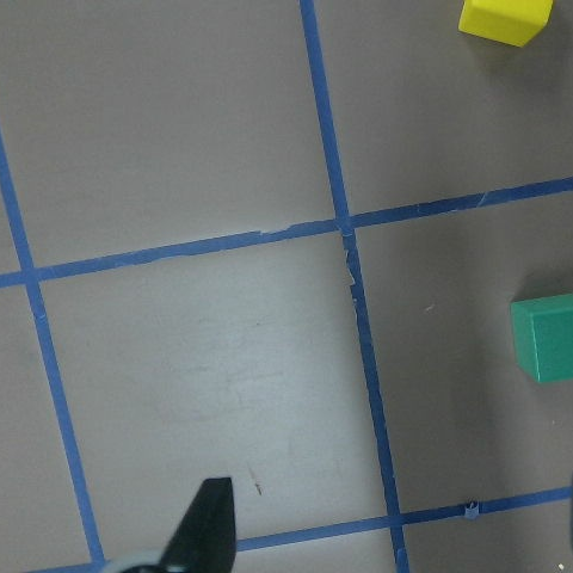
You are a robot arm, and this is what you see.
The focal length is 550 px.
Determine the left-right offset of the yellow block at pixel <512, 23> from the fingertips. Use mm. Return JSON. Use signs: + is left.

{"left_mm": -86}

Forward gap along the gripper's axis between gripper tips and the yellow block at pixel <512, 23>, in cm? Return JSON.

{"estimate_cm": 21.7}

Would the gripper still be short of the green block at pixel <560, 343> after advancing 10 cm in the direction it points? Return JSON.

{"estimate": true}

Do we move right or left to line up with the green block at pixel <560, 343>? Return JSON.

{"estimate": "right"}

